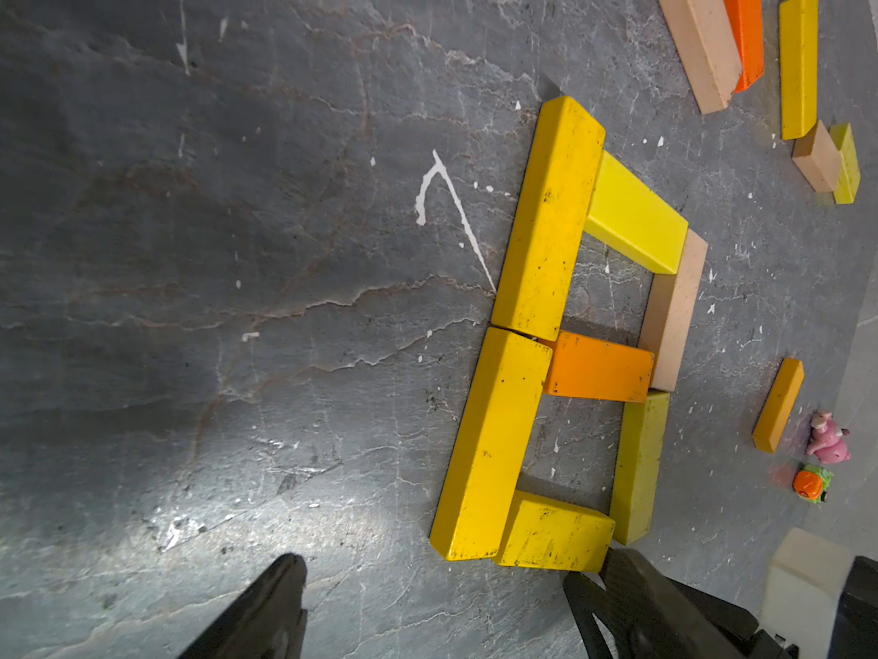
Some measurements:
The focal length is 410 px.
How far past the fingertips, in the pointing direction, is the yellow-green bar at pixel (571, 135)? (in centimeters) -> 12.3
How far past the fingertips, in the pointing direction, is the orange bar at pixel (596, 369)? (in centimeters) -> 11.5
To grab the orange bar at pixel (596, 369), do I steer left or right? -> right
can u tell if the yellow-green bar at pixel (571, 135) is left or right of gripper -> right
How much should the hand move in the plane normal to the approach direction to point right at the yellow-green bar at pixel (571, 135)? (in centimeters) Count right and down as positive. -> 4.6, -8.6
